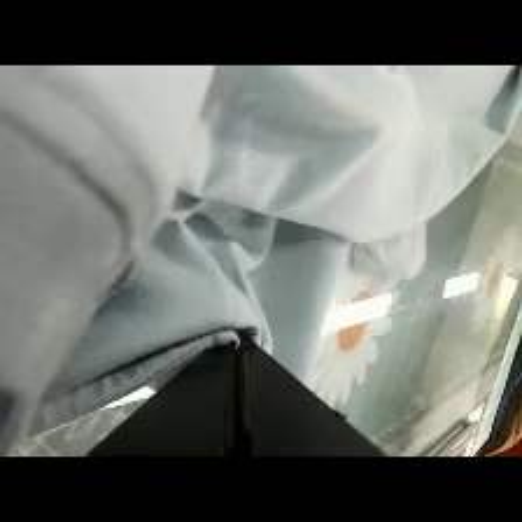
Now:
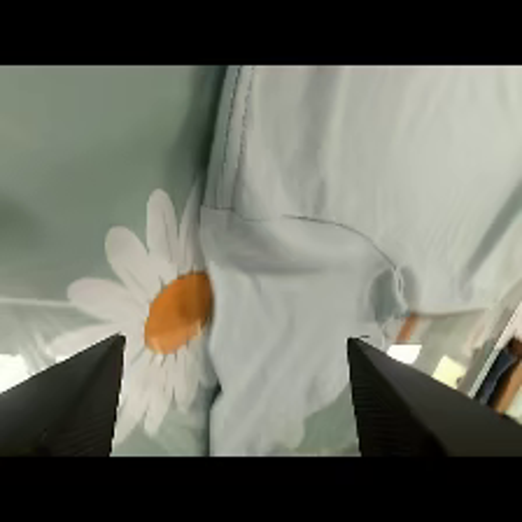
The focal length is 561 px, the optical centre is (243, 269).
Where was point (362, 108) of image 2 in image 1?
out of view
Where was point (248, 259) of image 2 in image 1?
out of view
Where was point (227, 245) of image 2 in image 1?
out of view
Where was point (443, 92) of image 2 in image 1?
out of view
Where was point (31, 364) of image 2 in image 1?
out of view
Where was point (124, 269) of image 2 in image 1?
out of view
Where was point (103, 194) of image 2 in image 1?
out of view
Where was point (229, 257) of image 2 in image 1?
out of view
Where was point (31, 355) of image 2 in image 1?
out of view
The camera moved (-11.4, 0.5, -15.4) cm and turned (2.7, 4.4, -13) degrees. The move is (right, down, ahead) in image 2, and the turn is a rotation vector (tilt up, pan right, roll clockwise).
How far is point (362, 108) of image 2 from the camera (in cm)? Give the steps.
Match in image 1: out of view, so can't triangulate
Estimated depth: about 27.8 cm
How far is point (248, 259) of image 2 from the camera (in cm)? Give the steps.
Match in image 1: out of view, so can't triangulate
Estimated depth: about 25.7 cm
